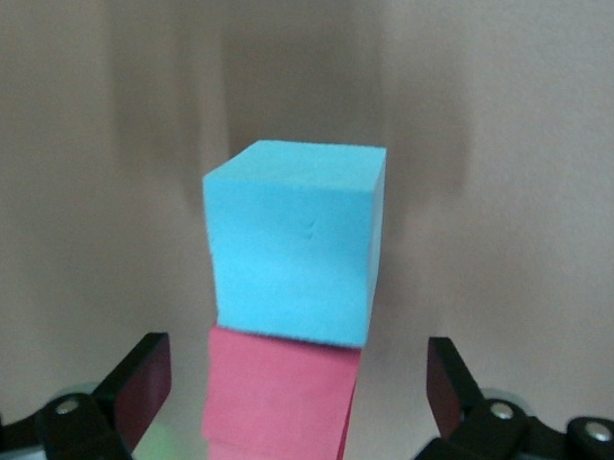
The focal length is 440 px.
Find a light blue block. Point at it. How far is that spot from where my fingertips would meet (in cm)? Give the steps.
Where the fingertips would meet: at (300, 359), depth ~ 16.4 cm
Light blue block: at (292, 206), depth ~ 13.6 cm
Ahead = object depth - fingertip depth = 13.6 - 16.4 = -2.8 cm
Right of the fingertips ~ 0.0 cm
Down from the fingertips ~ -5.8 cm
Distance = sqrt(ahead**2 + right**2 + down**2) = sqrt((-2.8)**2 + 0.0**2 + (-5.8)**2) = 6.4 cm
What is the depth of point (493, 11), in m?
0.167
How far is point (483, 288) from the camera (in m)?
0.204
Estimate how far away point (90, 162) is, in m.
0.223
